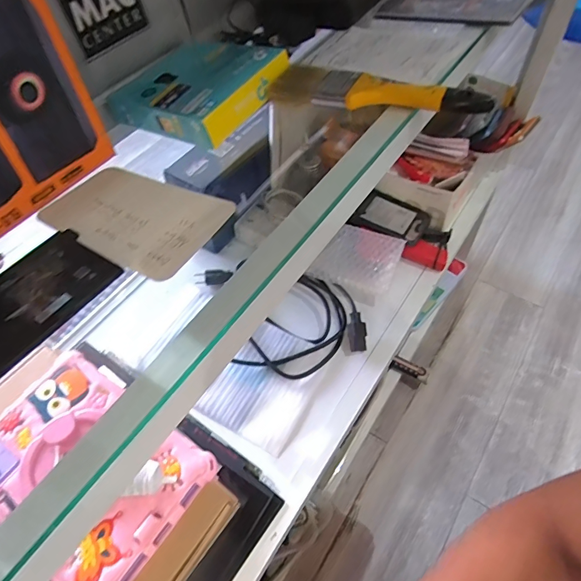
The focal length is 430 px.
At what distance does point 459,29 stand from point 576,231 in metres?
0.870

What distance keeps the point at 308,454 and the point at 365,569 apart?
305 millimetres

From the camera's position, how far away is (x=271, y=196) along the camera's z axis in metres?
0.709

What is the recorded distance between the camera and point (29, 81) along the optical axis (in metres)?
0.325

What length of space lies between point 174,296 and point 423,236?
15.38 inches

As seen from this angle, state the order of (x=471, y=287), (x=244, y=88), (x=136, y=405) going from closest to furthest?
(x=136, y=405), (x=244, y=88), (x=471, y=287)

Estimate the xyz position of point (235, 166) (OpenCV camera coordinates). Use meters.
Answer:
(-0.081, -0.183, 0.637)

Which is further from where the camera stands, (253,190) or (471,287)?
(471,287)

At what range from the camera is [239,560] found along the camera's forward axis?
18.39 inches

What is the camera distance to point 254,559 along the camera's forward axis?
461 mm

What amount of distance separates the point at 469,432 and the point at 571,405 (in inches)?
8.45

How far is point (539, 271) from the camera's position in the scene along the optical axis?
42.26 inches

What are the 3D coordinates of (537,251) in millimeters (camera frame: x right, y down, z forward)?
(623, -99, 1088)

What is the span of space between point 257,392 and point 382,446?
1.178ft

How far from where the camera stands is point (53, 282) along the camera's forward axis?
0.301 m

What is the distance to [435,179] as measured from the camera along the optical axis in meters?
0.643

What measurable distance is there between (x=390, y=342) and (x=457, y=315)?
415 mm

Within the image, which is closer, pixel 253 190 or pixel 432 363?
pixel 253 190

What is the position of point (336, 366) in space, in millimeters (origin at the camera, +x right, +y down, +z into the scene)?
(62, 101, 579)

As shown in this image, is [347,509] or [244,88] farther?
[347,509]

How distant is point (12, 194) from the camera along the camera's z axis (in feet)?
1.155

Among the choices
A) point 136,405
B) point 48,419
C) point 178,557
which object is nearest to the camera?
point 136,405

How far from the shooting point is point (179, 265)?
308 millimetres
